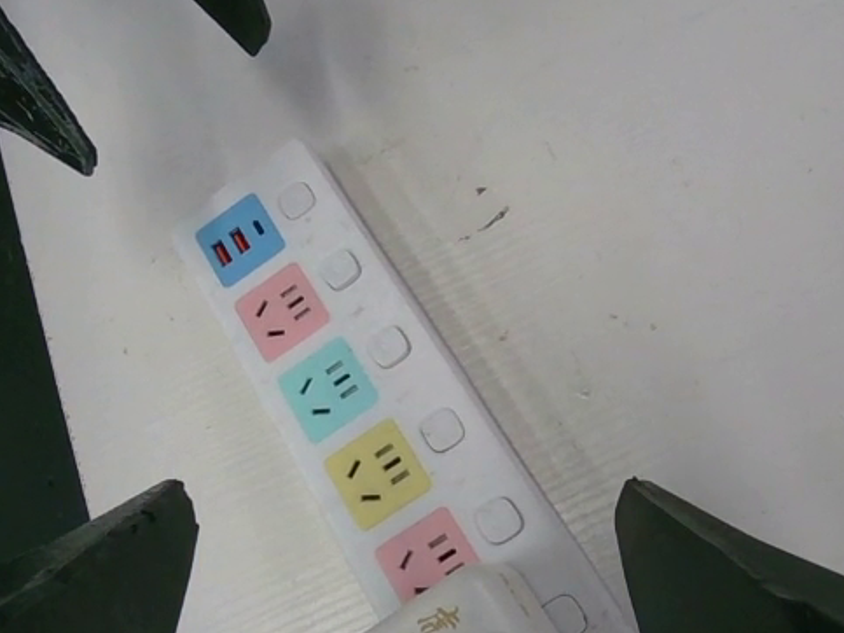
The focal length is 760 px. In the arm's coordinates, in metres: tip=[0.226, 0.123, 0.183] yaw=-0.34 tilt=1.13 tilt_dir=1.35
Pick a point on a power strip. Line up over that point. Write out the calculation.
Power strip: pixel (435, 506)
Going straight down, the gripper lands at: (500, 541)
Offset right in the image ≈ -0.025 m
Offset up in the image ≈ 0.013 m
Image right, in the arm's axes = (cos(yaw), sin(yaw)) = (cos(-0.34), sin(-0.34)) = (0.943, -0.333)
Image up, in the arm's axes = (-sin(yaw), cos(yaw)) = (0.333, 0.943)
Move = offset right × image right + offset up × image up = -0.025 × (0.943, -0.333) + 0.013 × (0.333, 0.943) = (-0.019, 0.021) m
Target = tip + move = (0.226, 0.123) + (-0.019, 0.021) = (0.207, 0.144) m
Distance to move = √((-0.019)² + 0.021²) = 0.028 m
Lined up before the move (within 0.02 m)? 0.028 ≥ 0.02, so no
